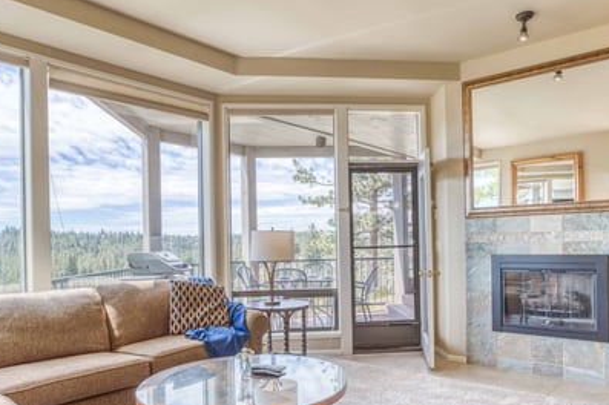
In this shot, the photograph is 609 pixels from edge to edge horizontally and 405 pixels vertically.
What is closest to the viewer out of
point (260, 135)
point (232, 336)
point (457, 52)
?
point (232, 336)

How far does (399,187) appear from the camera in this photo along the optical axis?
4.84m

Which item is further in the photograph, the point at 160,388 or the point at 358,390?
the point at 358,390

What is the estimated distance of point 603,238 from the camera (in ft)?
11.4

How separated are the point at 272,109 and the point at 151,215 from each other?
158 cm

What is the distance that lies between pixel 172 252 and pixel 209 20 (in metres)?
2.04

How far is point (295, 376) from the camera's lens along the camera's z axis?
236 centimetres

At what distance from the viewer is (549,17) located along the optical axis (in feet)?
11.3

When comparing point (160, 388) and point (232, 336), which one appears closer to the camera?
point (160, 388)

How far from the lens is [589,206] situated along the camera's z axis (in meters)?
3.53

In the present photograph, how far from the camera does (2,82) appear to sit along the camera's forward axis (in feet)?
11.4

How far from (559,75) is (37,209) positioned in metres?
4.20

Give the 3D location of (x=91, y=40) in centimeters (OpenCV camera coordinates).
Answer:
(-153, -115, 356)

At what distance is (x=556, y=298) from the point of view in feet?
12.2

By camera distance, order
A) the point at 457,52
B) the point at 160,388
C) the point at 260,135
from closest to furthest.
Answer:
1. the point at 160,388
2. the point at 457,52
3. the point at 260,135

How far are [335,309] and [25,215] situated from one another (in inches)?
109

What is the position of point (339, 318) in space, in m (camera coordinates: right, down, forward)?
(0.37, 1.19, 4.56)

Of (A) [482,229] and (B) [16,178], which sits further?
(A) [482,229]

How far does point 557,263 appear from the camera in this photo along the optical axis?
368 centimetres

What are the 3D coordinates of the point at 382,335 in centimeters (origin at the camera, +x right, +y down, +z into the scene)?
(83, 140, 467)

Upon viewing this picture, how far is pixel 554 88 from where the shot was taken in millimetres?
3796

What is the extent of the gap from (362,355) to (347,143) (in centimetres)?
214

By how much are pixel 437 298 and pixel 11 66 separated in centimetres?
396
